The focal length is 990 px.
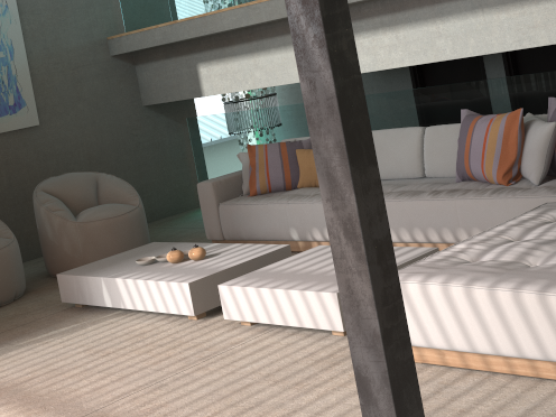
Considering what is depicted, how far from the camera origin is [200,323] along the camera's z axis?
6026 mm

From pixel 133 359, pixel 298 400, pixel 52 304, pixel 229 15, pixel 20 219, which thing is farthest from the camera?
pixel 20 219

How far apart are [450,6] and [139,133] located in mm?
3954

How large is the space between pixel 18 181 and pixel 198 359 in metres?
4.49

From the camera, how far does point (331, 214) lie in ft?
9.22

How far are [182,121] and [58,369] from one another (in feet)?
17.7

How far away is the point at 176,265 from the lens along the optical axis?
6581 mm

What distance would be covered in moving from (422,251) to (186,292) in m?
1.40

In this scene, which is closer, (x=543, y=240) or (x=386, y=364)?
(x=386, y=364)

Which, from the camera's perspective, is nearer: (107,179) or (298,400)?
(298,400)

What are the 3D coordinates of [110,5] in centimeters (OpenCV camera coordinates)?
(-172, -208, 996)

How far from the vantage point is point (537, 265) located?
458cm

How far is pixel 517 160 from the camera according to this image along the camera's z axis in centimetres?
651

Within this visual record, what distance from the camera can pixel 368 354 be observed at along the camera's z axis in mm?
2843

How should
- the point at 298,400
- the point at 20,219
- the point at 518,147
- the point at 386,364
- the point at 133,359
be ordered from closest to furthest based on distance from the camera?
1. the point at 386,364
2. the point at 298,400
3. the point at 133,359
4. the point at 518,147
5. the point at 20,219

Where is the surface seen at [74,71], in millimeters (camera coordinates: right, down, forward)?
(-2017, -1351, 9644)

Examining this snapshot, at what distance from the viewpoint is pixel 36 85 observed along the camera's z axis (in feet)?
30.6

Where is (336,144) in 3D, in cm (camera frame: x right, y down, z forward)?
(16, -18, 273)

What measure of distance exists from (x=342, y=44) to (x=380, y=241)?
55cm

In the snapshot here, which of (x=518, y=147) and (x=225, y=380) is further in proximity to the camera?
(x=518, y=147)

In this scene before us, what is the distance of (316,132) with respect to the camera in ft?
9.10

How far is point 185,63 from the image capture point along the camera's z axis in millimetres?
9643

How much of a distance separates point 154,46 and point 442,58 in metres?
3.10
